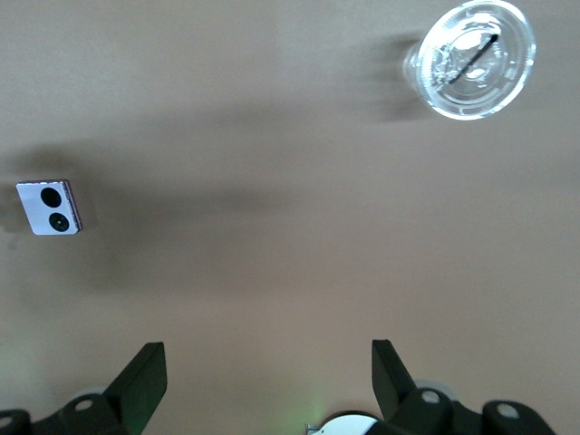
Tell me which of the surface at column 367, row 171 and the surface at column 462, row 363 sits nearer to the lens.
The surface at column 367, row 171.

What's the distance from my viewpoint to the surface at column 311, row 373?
0.638 meters.

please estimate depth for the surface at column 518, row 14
0.285 meters.

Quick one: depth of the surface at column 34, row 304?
0.621 meters.

